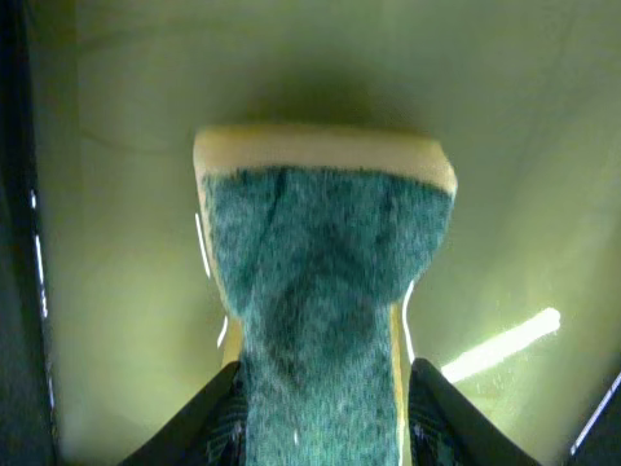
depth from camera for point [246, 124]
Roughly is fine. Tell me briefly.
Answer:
10 centimetres from the camera.
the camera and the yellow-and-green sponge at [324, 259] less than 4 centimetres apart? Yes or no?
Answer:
No
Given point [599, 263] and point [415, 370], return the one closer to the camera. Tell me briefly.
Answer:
That's point [415, 370].
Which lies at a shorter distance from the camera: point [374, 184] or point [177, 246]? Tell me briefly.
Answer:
Point [374, 184] is the nearer one.
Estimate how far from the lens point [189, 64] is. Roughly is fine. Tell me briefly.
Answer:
9 centimetres, roughly.
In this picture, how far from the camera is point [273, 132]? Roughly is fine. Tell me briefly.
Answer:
Roughly 10 centimetres.
